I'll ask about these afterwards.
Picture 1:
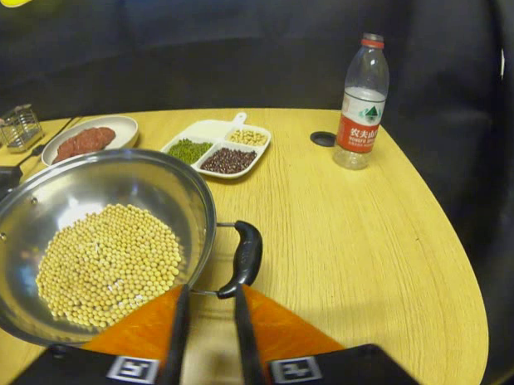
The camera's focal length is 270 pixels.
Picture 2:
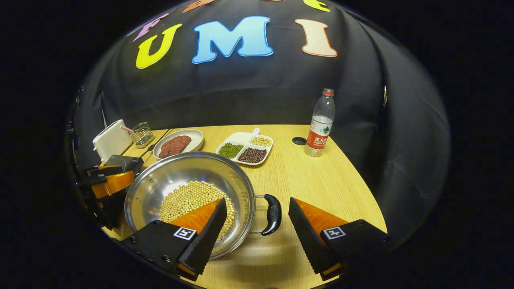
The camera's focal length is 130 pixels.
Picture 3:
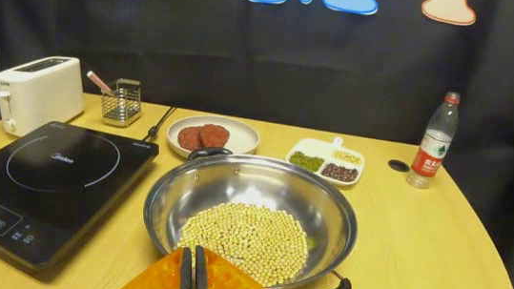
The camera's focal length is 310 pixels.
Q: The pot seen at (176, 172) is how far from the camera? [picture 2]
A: 273 mm
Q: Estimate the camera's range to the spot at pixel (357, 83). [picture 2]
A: 419 mm
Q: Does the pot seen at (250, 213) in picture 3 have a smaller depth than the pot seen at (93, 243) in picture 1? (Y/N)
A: N
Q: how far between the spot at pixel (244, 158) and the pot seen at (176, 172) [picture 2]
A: 192 mm
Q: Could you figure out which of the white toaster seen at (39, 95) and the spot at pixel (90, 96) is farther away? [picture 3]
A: the spot at pixel (90, 96)
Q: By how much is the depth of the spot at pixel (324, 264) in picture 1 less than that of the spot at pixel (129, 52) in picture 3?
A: 553 mm
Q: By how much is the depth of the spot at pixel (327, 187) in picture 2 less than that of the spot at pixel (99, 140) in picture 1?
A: 180 mm
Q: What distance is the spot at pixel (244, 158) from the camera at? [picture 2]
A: 364 mm
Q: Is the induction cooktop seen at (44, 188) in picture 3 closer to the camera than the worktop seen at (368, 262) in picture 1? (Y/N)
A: N
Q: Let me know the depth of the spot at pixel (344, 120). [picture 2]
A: 552 mm
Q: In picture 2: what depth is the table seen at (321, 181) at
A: 290 mm
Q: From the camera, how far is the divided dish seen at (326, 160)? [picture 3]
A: 654 mm
